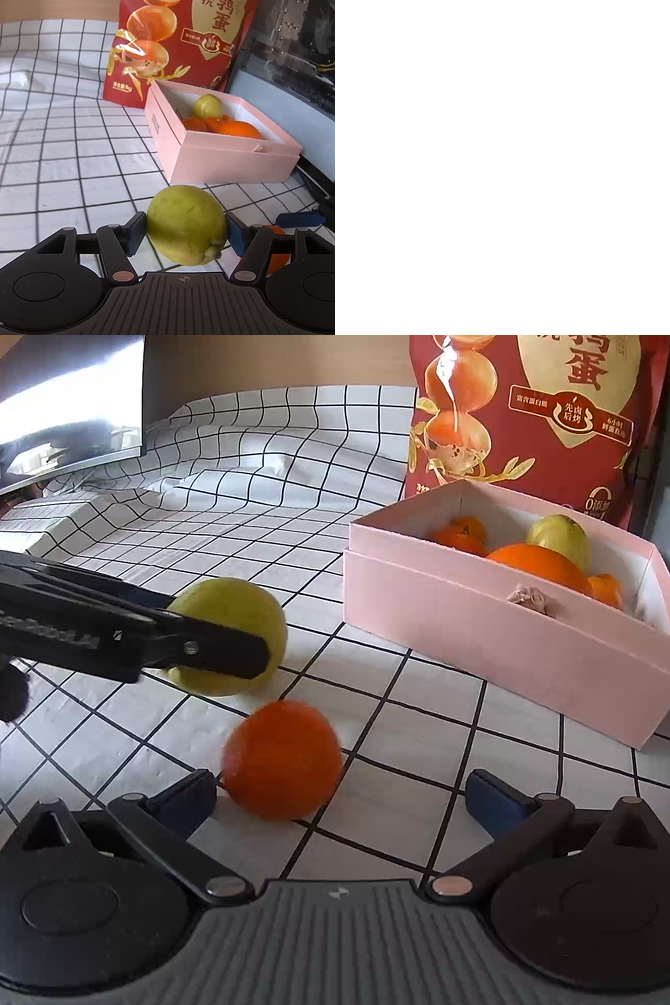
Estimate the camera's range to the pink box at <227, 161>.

About 0.232 m

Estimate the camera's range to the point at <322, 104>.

About 0.282 m

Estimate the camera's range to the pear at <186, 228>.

About 0.115 m

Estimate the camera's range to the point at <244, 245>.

About 0.097 m

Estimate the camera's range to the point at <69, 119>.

About 0.301 m

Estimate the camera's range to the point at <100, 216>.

About 0.177 m

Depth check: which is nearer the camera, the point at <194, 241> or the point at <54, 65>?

The point at <194, 241>

